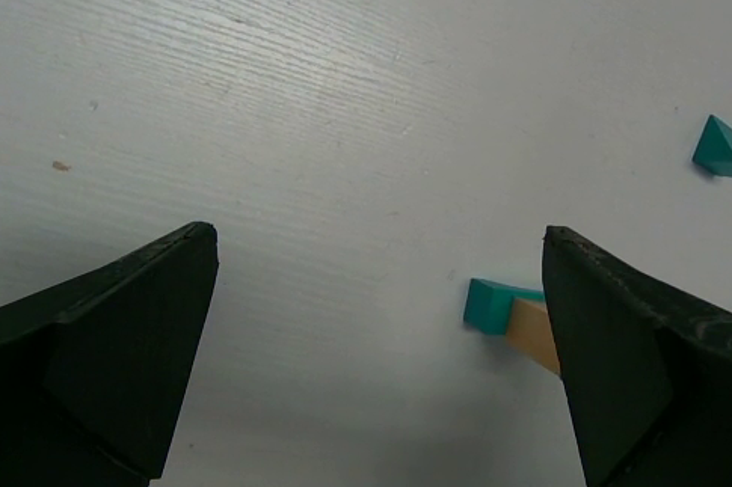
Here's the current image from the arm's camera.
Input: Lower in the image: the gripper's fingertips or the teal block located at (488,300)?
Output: The teal block located at (488,300)
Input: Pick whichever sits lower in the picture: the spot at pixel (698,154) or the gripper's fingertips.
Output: The gripper's fingertips
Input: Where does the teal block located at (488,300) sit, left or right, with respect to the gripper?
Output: Right
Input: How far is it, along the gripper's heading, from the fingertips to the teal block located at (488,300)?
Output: 2.6 in
